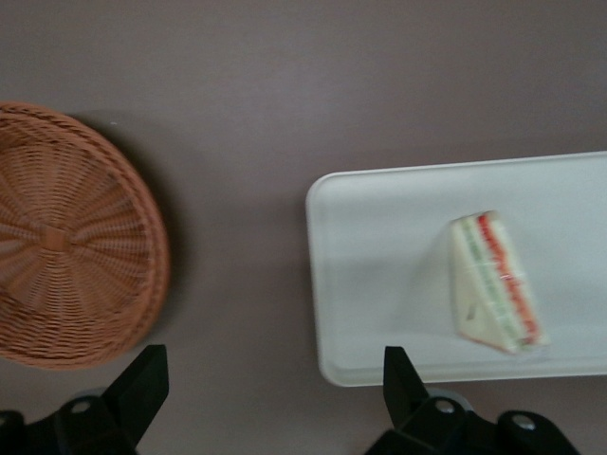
(1) I need the depth offset of the spot at pixel (25, 257) relative to the spot at pixel (221, 29), please. Tell me briefly.
Solution: By about 56 mm.
(2) In this image, which is closer: the spot at pixel (542, 28) or the spot at pixel (54, 221)? Tell me briefly.
Solution: Closer: the spot at pixel (542, 28)
(3) Is the separation between the spot at pixel (52, 30) and the camera under 900 mm? (Y/N)
Solution: Y
(4) Depth-wise, which is further back, the spot at pixel (419, 310) or the spot at pixel (319, 17)? Tell me briefly.
Solution: The spot at pixel (419, 310) is farther.
(5) For the log: distance between the spot at pixel (319, 17) and the spot at pixel (25, 257)? Tell me briefly.
Solution: Estimated: 430 mm.
(6) The spot at pixel (52, 30) and the spot at pixel (221, 29): distance? Tell me briefly.
Solution: Close to 178 mm.
(7) Give an estimate of the distance between the spot at pixel (542, 28) and the spot at pixel (419, 310). Tell me briefly.
Solution: About 321 mm, straight-line.
